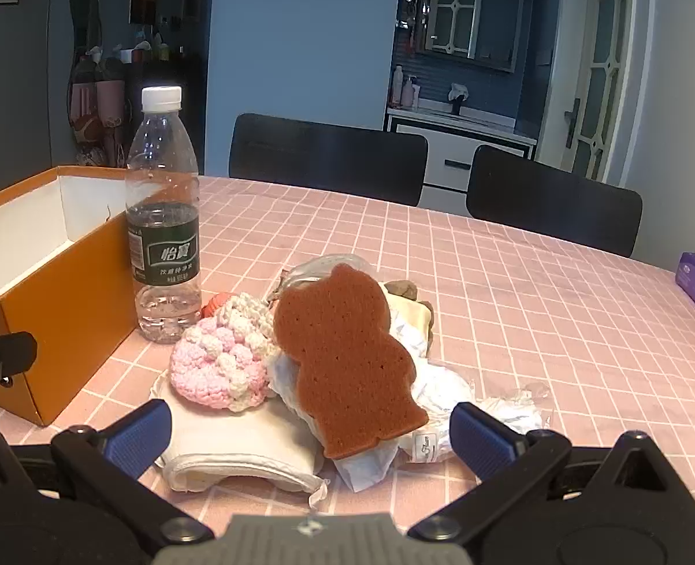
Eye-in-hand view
Q: Estimate the real-world distance between the surface at (143, 226) and the surface at (119, 363).
A: Approx. 12.3 centimetres
Q: Which of the two, the surface at (360, 448) or the surface at (178, 378), is further from the camera?
A: The surface at (178, 378)
Q: Please tell me the depth of the surface at (213, 152) as seen from the camera.
A: Approx. 214.1 centimetres
Q: How far into the scene is the surface at (143, 226), counting from the camera?
A: Approx. 31.3 centimetres
Q: Compute the depth of the surface at (428, 130) in camera coordinates.
A: Approx. 198.7 centimetres
